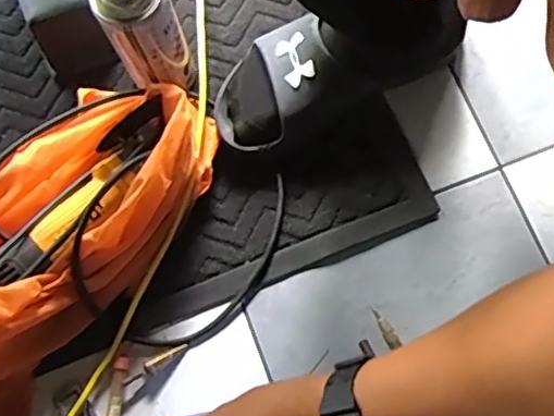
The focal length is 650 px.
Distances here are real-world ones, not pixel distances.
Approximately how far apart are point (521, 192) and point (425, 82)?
15.5 centimetres

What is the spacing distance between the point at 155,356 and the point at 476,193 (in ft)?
1.187

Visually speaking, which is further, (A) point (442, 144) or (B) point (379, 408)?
(A) point (442, 144)

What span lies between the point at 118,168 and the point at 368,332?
283 millimetres

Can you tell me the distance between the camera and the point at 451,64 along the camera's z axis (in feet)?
2.299

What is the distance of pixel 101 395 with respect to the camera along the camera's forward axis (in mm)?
618

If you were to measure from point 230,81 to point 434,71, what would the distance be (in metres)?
0.221

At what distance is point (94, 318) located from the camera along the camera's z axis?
619 millimetres

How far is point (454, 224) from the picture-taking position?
2.160 ft

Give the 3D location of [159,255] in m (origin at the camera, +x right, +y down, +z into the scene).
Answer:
(-0.112, 0.045, 0.626)

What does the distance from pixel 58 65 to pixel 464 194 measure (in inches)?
17.55

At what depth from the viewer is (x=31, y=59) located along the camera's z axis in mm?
714

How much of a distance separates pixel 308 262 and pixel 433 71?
0.820 ft

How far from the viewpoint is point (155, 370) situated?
623 millimetres

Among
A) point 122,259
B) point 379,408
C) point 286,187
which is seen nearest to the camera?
point 379,408

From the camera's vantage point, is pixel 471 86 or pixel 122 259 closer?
pixel 122 259

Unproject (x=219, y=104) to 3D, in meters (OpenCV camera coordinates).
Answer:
(-0.059, -0.107, 0.670)

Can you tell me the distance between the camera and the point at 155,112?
0.626 metres

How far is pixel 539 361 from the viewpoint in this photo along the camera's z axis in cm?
29.1

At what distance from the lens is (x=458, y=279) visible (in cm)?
64.1

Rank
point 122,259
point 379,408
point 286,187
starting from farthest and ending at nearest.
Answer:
point 286,187
point 122,259
point 379,408

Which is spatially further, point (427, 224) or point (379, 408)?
point (427, 224)

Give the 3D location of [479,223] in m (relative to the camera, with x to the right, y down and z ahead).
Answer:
(0.208, 0.016, 0.658)
